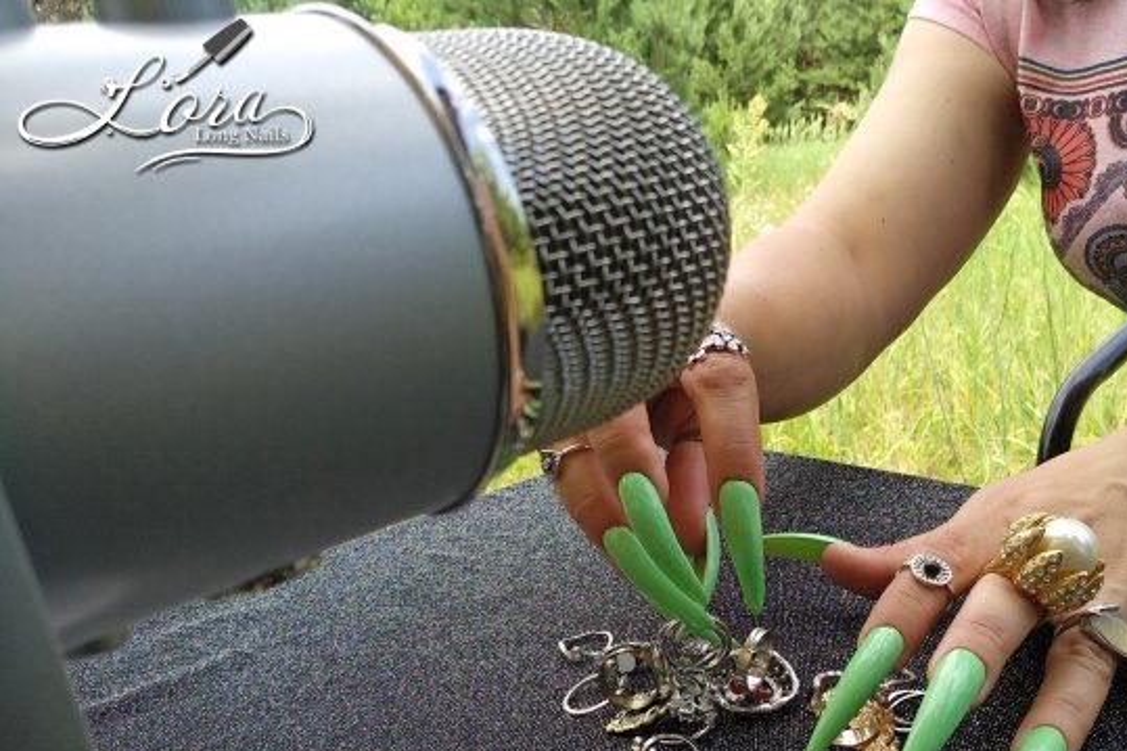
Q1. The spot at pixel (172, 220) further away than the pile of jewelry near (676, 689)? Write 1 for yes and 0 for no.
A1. 0

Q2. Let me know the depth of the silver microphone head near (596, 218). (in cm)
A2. about 41.3 cm

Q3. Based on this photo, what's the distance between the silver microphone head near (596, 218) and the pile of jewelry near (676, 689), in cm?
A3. about 27.9 cm

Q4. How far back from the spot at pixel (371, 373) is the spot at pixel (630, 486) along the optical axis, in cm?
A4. about 25.0 cm

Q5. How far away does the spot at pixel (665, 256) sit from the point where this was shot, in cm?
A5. about 42.5 cm

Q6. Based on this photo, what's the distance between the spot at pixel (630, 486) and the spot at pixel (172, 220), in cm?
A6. about 28.0 cm

